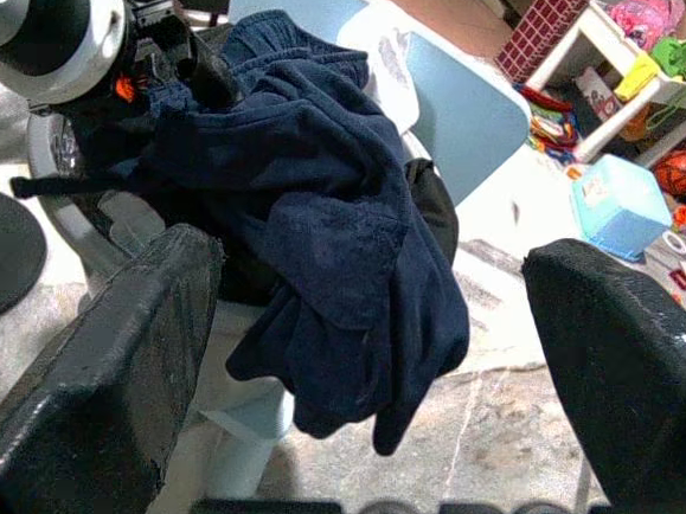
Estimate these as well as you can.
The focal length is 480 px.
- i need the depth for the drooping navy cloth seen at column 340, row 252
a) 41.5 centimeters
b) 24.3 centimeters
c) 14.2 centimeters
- b
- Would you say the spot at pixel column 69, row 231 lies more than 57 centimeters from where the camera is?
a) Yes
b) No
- b
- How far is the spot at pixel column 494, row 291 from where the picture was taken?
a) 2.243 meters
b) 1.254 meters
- b
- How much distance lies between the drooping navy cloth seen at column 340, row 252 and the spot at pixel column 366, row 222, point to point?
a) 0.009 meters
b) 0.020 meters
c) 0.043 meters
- b
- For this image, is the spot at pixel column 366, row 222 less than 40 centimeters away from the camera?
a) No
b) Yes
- b
